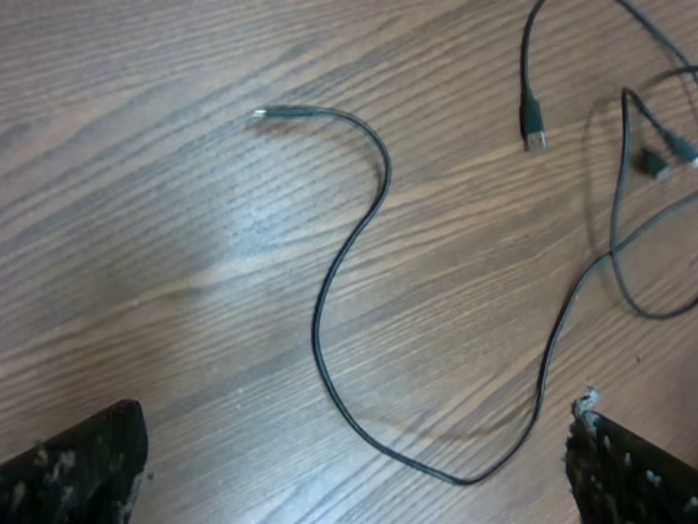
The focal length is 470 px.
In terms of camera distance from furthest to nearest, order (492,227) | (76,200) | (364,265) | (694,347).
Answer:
1. (694,347)
2. (492,227)
3. (364,265)
4. (76,200)

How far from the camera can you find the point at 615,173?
412mm

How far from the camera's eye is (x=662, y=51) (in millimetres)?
425

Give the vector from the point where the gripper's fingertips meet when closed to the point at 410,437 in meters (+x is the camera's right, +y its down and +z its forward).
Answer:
(0.045, 0.100, 0.262)

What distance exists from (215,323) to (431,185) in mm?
185

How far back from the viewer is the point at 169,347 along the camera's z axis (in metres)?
0.307

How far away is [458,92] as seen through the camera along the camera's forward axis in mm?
364

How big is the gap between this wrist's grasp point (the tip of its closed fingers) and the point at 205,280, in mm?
238

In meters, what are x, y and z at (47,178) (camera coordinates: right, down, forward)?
(-0.180, -0.050, 0.285)

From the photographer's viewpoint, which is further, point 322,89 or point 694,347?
point 694,347

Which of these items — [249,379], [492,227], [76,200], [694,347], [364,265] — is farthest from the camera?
[694,347]

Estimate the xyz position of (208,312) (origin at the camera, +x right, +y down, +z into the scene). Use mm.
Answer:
(-92, 33, 313)

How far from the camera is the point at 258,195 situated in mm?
321

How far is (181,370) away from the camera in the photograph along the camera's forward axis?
30.9 centimetres

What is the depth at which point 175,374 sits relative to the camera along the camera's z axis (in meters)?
0.308

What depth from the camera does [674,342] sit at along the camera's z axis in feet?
1.430

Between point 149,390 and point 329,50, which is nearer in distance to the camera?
point 149,390

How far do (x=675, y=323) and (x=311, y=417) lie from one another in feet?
1.166

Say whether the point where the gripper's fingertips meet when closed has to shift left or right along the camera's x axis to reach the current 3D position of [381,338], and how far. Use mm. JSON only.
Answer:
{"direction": "right", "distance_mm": 22}

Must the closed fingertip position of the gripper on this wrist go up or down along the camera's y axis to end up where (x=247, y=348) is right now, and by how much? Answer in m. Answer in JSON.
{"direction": "down", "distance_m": 0.024}

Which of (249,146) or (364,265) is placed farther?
(364,265)

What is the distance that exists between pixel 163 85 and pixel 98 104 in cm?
4.0

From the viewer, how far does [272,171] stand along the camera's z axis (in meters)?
0.324

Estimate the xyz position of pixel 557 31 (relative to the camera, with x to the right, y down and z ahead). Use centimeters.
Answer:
(17.6, -19.4, 39.0)

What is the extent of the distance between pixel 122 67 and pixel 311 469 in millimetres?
294

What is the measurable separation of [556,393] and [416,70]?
0.289 m

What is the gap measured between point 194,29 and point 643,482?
0.334 m
